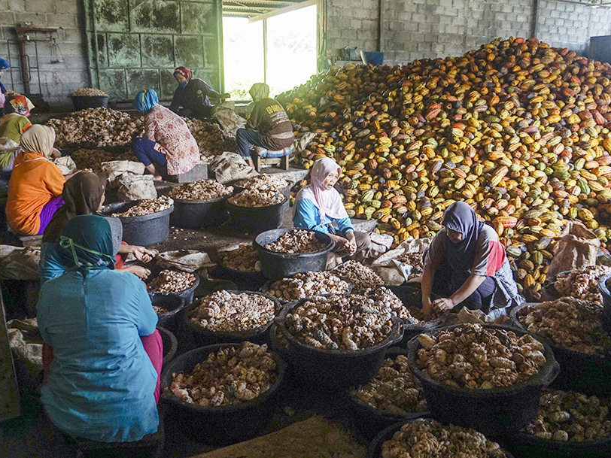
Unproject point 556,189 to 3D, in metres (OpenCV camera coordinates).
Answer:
(2.85, -0.45, 5.48)

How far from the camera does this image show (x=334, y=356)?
2264mm

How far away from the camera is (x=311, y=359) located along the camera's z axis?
2.34 metres

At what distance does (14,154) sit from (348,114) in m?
4.17

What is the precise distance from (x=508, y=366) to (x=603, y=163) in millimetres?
4670

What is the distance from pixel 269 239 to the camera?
12.6 feet

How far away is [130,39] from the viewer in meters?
8.56

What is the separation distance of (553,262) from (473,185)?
1.19 m

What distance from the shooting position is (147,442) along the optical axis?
6.81 feet

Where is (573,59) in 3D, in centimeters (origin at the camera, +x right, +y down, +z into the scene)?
(384, -244, 693)

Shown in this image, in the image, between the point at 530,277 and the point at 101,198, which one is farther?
the point at 530,277

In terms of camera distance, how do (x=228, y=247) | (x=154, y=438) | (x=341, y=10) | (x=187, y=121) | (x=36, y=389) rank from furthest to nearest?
(x=341, y=10), (x=187, y=121), (x=228, y=247), (x=36, y=389), (x=154, y=438)

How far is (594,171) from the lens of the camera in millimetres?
5626

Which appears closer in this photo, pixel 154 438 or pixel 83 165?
pixel 154 438

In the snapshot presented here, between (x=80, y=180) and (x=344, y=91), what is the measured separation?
5299 mm

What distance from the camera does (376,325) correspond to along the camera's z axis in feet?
8.08

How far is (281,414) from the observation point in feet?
8.84

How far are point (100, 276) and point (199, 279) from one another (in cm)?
192

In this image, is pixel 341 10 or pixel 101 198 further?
pixel 341 10

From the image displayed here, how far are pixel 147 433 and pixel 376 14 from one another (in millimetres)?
10481

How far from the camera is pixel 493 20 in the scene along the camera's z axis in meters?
12.4

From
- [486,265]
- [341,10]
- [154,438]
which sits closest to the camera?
[154,438]

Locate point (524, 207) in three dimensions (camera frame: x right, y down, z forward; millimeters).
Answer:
(2410, -240, 5301)
